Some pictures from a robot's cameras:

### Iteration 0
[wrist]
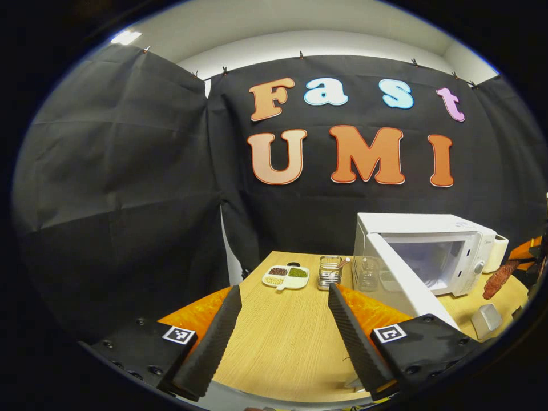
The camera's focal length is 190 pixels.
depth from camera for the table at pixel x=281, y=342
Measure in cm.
29.6cm
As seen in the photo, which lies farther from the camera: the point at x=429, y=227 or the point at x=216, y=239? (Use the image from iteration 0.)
the point at x=216, y=239

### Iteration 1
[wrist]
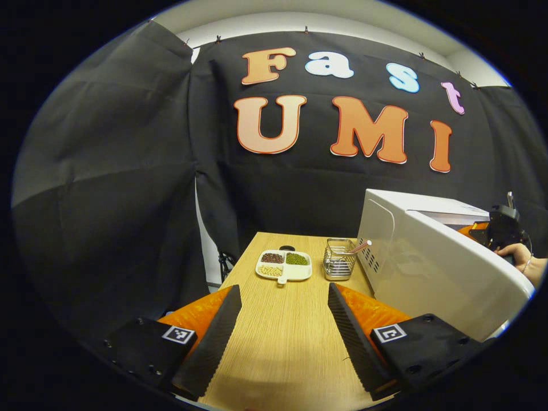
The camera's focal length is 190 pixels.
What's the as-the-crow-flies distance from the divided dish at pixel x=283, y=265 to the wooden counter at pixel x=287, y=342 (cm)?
26.9cm
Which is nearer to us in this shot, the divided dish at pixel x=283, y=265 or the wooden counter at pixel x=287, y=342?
the wooden counter
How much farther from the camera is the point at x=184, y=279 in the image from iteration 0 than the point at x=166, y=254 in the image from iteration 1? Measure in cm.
10.3cm
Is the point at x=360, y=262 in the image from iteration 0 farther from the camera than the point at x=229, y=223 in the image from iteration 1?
no

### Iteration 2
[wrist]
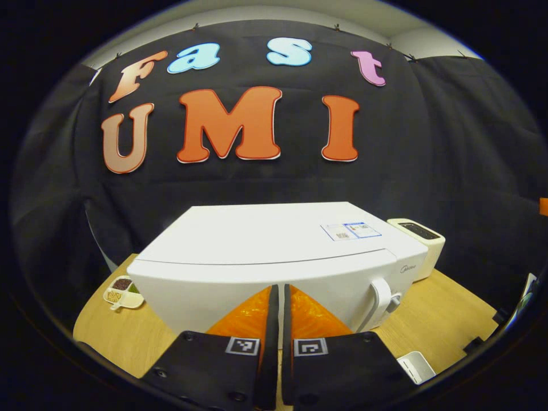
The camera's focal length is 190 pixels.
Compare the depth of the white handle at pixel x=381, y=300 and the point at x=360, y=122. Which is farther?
the point at x=360, y=122
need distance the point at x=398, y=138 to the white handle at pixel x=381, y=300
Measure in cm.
83.6cm
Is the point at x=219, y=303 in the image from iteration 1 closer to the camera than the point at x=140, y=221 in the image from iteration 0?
yes
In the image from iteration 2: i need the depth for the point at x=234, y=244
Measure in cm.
23.1cm
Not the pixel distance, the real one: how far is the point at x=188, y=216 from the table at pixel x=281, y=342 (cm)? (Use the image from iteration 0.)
76.0cm
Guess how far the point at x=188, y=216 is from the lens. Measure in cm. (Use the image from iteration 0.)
84.5cm
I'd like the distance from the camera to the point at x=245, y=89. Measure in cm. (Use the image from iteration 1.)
69.2cm
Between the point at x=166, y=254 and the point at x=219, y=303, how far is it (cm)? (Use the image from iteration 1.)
72.6cm
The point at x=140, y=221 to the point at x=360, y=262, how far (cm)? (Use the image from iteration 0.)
81.7cm
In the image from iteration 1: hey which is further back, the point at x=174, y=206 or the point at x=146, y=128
the point at x=174, y=206
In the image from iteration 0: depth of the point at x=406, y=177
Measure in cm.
69.3cm
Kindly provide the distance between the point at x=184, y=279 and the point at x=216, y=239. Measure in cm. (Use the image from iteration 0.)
33.0cm
